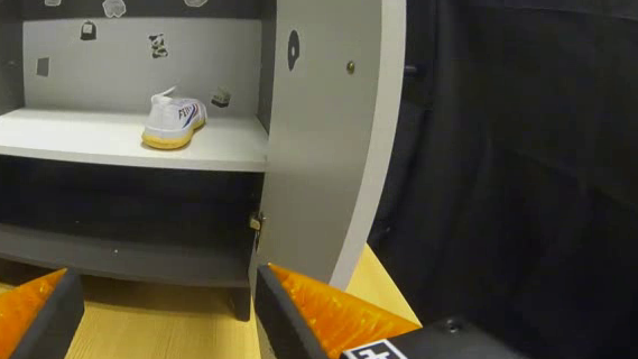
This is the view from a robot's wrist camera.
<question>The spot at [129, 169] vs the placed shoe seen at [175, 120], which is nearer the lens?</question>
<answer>The placed shoe seen at [175, 120] is the nearer one.</answer>
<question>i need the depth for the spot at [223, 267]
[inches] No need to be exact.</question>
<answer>Somewhere near 20 inches.</answer>
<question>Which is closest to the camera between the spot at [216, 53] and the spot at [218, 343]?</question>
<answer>Looks like the spot at [218, 343].</answer>
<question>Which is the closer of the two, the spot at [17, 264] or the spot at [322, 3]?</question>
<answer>The spot at [322, 3] is in front.</answer>
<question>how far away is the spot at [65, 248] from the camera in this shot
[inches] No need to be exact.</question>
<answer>18 inches or so.</answer>
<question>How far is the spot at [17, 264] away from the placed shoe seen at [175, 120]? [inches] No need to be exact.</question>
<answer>About 20 inches apart.</answer>
